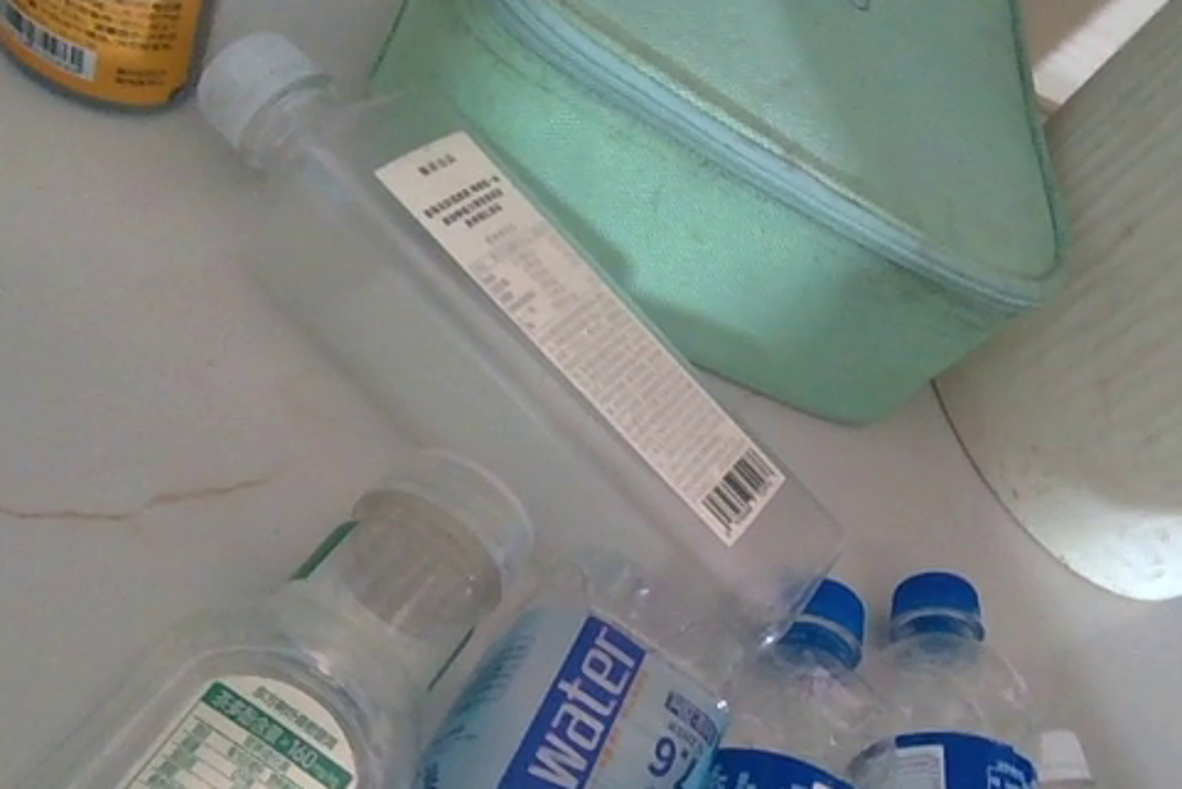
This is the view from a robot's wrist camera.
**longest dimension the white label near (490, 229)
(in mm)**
around 124 millimeters

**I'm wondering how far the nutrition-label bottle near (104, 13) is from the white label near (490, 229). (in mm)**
around 104 millimeters

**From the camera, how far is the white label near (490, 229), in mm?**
around 241 millimeters

